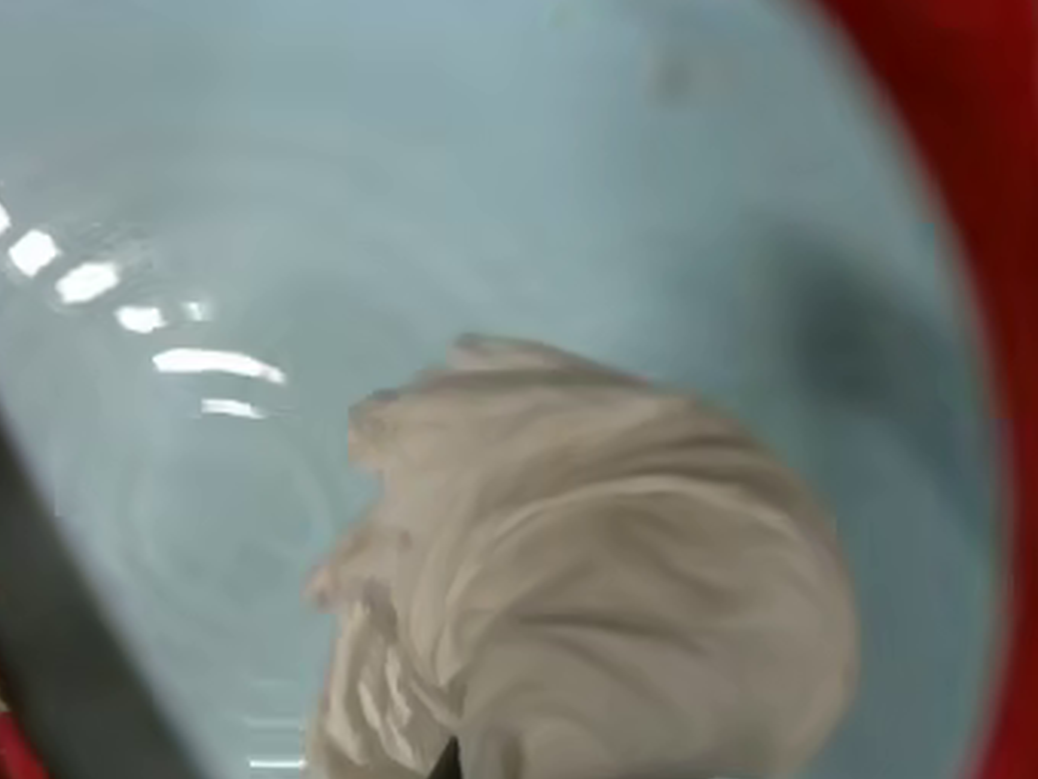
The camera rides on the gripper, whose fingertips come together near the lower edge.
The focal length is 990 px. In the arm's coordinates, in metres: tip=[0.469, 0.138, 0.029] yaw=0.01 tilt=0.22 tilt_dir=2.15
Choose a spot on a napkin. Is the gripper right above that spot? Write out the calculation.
Napkin: pixel (590, 594)
Spot straight below the gripper: (569, 575)
Error right in the picture ~ 0.005 m
Error up in the picture ~ 0.010 m
Picture right, in the arm's axes = (cos(yaw), sin(yaw)) = (cos(0.01), sin(0.01)) = (1.000, 0.010)
Picture up, in the arm's axes = (-sin(yaw), cos(yaw)) = (-0.010, 1.000)
Move = error right * picture right + error up * picture up = 0.005 * (1.000, 0.010) + 0.010 * (-0.010, 1.000) = (0.005, 0.010) m
Target = tip + move = (0.469, 0.138) + (0.005, 0.010) = (0.474, 0.148) m
Distance to move = sqrt(0.005**2 + 0.010**2) = 0.011 m
Lined up (within 0.02 m)? 0.011 < 0.02, so yes
